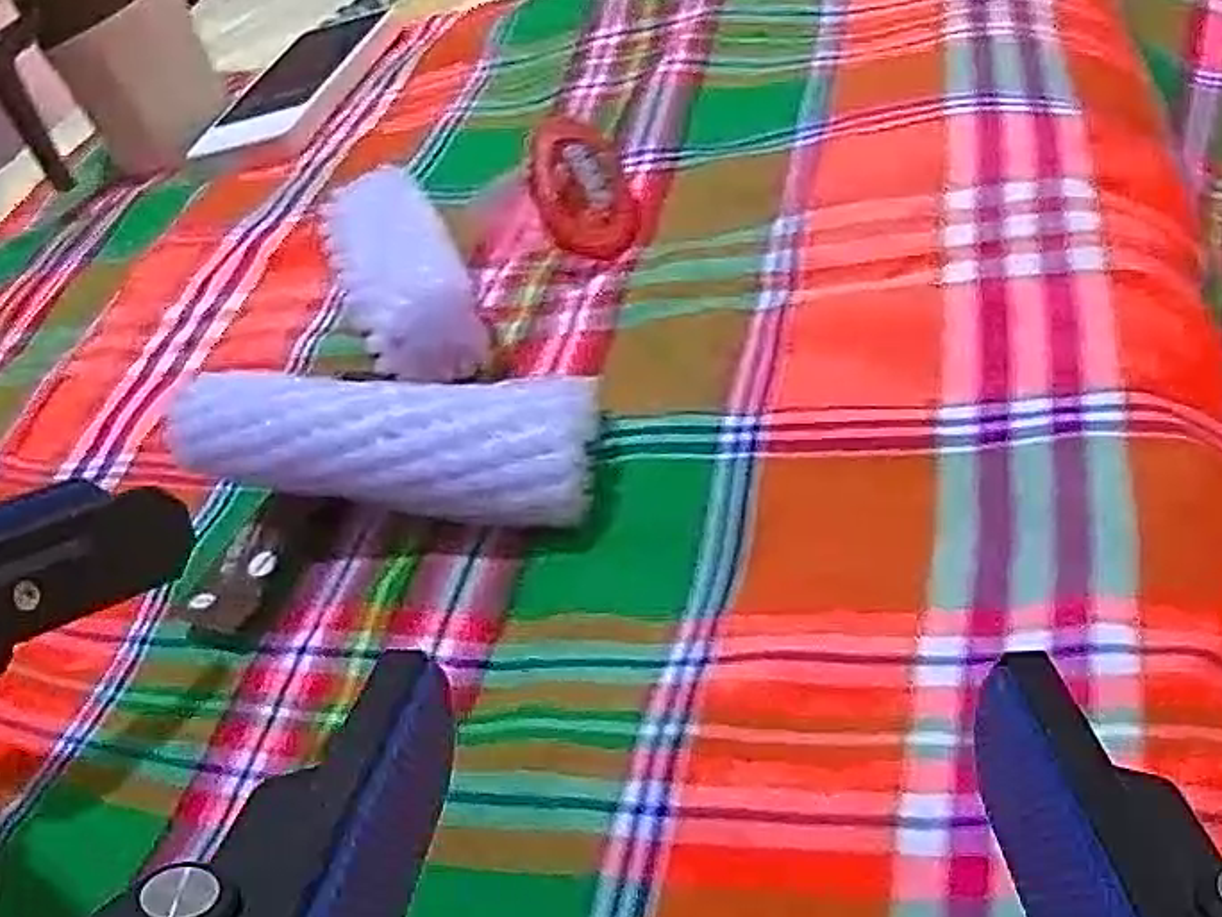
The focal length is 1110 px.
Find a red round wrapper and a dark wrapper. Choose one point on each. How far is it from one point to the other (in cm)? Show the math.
Red round wrapper: at (583, 183), depth ≈ 33.3 cm
Dark wrapper: at (245, 574), depth ≈ 26.3 cm
Gap across the image ≈ 13.7 cm
Depth gap = 33.3 − 26.3 = 7.0 cm
Distance = √(gap across the image² + depth gap²) = √(13.7² + 7.0²) = 15.4 cm
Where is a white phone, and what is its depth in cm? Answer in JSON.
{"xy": [293, 86], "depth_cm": 52.7}
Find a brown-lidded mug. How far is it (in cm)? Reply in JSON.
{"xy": [115, 33], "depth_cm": 47.8}
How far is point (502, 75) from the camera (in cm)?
46.4
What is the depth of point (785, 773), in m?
0.194
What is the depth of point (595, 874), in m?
0.186
